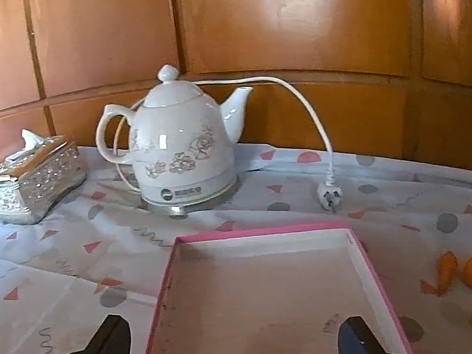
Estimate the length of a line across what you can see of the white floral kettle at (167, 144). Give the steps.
True size ~ 18.0 cm
Edge pixels: (158, 207), (178, 79)
Size in pixels = sqrt((178 - 158)**2 + (207 - 79)**2) = 130 px
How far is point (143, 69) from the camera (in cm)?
55.9
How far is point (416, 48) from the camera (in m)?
0.40
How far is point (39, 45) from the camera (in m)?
0.58
